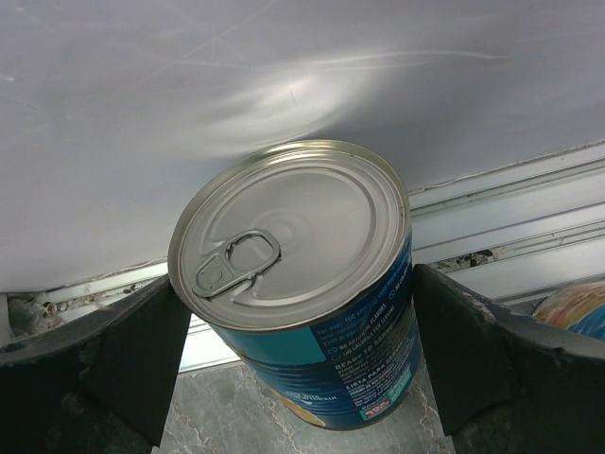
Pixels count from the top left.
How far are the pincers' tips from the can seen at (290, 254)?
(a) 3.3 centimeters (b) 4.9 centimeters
(a) 3.3 centimeters

